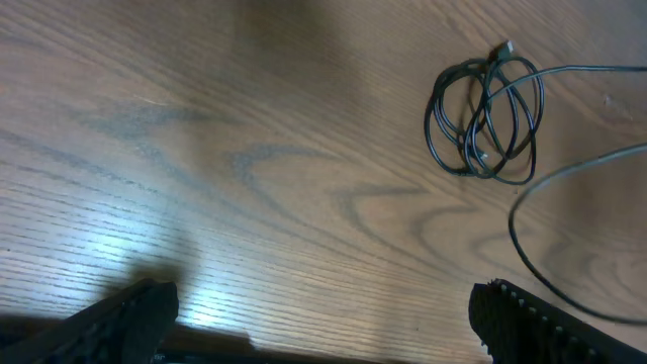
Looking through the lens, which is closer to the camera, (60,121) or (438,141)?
(60,121)

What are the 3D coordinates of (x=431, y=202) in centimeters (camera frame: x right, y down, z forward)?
(12.1, 2.3, 37.6)

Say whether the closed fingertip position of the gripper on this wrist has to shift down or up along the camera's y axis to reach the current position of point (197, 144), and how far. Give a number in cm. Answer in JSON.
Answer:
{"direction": "up", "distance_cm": 6.6}

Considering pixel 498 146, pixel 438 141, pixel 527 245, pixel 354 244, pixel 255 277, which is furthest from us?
pixel 527 245

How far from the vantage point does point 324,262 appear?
331 millimetres

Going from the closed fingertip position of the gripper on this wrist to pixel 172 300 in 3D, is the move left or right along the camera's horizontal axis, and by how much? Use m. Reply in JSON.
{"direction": "left", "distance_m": 0.042}

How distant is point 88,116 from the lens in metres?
0.246

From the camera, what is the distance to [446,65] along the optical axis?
1.211ft

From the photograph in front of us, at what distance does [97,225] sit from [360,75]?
0.266 m

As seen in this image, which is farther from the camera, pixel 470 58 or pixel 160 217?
pixel 470 58

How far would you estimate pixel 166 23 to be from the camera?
260 millimetres

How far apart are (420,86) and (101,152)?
0.307 meters

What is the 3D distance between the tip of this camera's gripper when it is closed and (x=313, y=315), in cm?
25.7

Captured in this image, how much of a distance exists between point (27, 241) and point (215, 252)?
0.133 metres

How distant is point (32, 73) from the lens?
0.760 ft

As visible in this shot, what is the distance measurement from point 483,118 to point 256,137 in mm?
272

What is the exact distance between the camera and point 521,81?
1.316 feet

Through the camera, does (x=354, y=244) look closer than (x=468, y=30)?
Yes

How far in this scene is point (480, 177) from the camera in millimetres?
394

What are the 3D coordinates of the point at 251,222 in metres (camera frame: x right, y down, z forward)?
(-0.068, 0.037, 0.300)

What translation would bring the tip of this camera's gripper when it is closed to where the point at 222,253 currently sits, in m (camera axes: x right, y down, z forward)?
(-0.091, 0.029, 0.197)

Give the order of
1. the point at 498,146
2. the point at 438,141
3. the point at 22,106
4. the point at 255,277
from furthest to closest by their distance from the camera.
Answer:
1. the point at 498,146
2. the point at 438,141
3. the point at 255,277
4. the point at 22,106

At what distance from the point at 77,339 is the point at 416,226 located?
343mm

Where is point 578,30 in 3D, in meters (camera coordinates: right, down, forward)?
(0.351, -0.211, 0.451)

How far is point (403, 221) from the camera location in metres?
0.363

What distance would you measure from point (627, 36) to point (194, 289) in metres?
0.683

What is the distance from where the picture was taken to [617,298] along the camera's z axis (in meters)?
0.541
